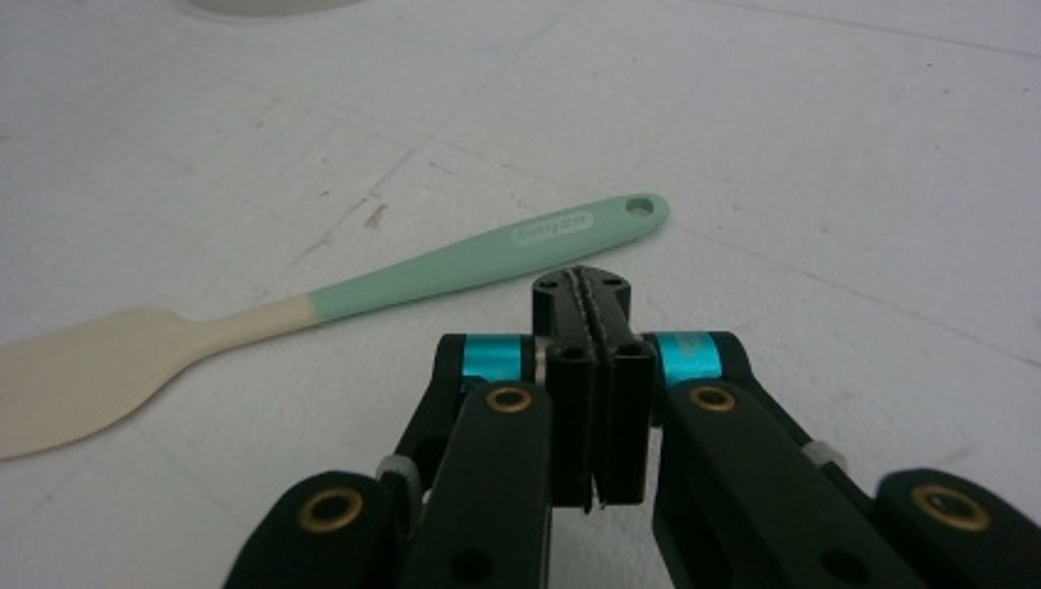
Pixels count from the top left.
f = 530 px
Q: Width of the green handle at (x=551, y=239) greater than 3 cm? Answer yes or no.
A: No
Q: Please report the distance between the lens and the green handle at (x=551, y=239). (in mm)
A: ~149 mm
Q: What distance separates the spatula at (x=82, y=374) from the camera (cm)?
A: ~14.7 cm
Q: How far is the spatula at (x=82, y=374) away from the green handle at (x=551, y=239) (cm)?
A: ~13.6 cm
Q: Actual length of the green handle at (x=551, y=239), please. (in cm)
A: ~10.5 cm
